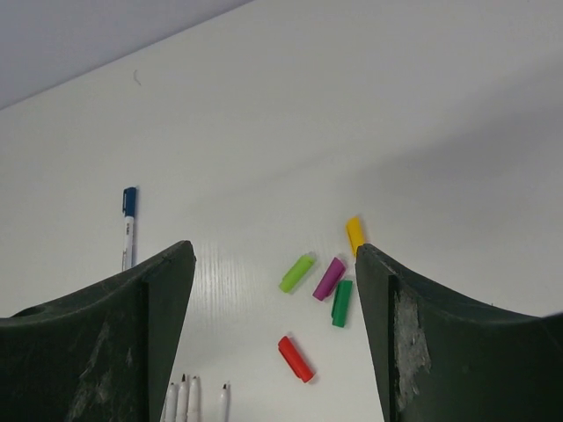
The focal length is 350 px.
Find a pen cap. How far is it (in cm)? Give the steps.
Location: (330, 278)
Edge pixels: (318, 300), (342, 260)
Size in the image = sqrt((342 - 318)^2 + (300 - 260)^2) = 47 px
True size: about 4.2 cm
Depth = focal length * true size / size in the image = 350 * 4.2 / 47 = 31.3 cm
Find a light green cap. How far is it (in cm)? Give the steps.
Location: (298, 273)
Edge pixels: (281, 290), (310, 256)
Size in the image = sqrt((310 - 281)^2 + (290 - 256)^2) = 45 px
True size: about 4.3 cm
Depth = focal length * true size / size in the image = 350 * 4.3 / 45 = 33.4 cm
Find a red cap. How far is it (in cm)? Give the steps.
Location: (296, 359)
Edge pixels: (281, 339), (308, 380)
Size in the image = sqrt((308 - 281)^2 + (380 - 339)^2) = 49 px
True size: about 4.1 cm
Depth = focal length * true size / size in the image = 350 * 4.1 / 49 = 29.3 cm
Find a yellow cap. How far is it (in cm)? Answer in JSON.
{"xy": [354, 234], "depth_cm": 32.5}
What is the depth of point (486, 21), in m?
0.36
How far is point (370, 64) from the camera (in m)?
0.39
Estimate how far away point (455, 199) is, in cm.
31.3
